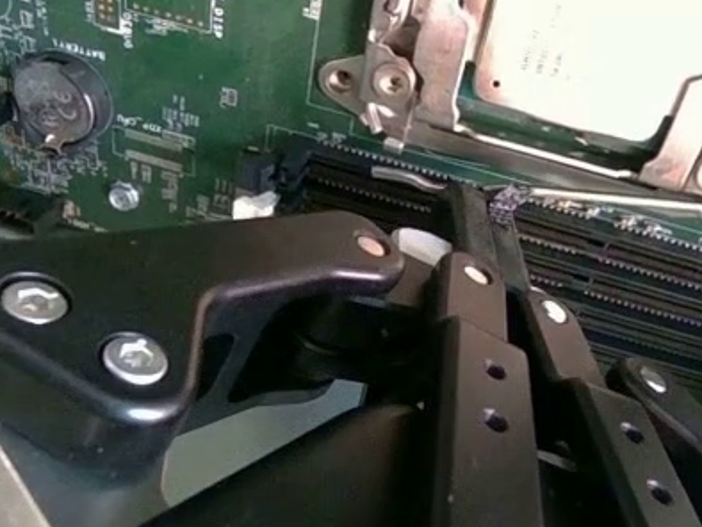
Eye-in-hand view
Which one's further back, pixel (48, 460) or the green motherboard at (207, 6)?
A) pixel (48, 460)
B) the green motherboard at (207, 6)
B
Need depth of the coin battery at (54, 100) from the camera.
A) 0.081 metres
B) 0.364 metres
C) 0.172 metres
C
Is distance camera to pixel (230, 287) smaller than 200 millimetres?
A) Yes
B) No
A
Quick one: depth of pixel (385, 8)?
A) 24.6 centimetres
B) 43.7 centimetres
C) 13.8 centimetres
C
